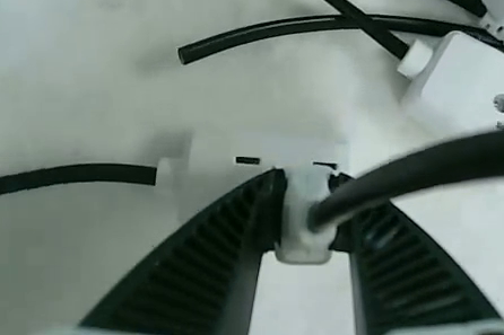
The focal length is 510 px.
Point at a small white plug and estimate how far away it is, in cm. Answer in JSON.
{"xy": [303, 229], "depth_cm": 11.8}
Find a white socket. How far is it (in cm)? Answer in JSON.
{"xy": [255, 158], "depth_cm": 14.5}
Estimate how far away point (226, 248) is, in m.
0.101
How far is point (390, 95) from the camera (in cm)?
16.8
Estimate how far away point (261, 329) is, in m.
0.153
